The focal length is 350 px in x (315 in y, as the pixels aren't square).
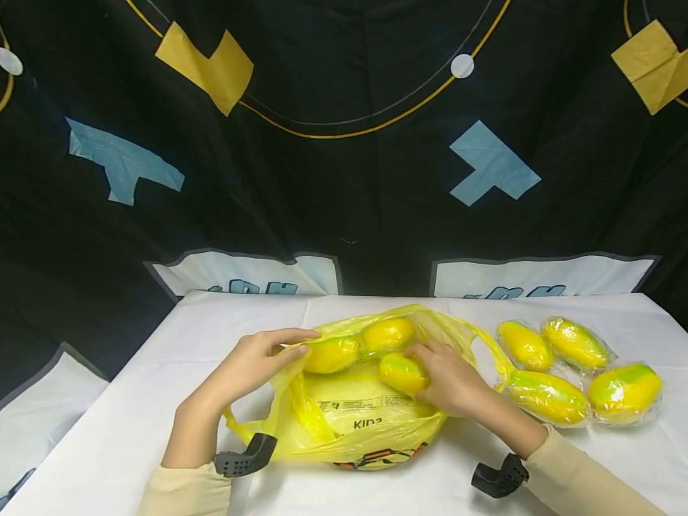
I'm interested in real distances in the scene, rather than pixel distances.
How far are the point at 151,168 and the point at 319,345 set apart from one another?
395mm

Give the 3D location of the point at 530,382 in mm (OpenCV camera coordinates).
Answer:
(256, 192, 451)

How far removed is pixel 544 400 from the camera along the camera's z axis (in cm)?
43.6

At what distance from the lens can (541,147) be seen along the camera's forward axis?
475 mm

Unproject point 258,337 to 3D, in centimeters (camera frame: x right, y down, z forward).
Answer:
(-10.0, 10.5, 43.4)

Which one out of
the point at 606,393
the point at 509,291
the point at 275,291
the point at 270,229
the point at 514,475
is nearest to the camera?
the point at 514,475

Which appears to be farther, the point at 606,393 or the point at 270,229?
the point at 270,229

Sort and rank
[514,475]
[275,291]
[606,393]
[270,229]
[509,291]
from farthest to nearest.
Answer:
[275,291] > [509,291] > [270,229] > [606,393] > [514,475]

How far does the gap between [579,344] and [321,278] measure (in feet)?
1.581

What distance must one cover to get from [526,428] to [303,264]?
0.476m

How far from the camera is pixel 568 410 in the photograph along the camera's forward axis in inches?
16.81

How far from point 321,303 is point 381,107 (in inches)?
17.53

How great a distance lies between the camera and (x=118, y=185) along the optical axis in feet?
1.824

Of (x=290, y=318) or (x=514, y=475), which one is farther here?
(x=290, y=318)

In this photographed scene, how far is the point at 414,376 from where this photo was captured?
490 millimetres

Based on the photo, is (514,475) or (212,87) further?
(212,87)

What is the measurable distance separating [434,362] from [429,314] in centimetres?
8.0

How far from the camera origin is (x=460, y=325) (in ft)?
1.557

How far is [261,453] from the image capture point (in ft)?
1.243

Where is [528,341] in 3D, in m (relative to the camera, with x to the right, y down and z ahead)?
(0.289, 0.148, 0.516)

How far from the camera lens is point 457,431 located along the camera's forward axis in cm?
47.6

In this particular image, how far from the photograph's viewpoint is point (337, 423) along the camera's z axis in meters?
0.500

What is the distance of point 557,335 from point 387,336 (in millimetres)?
276
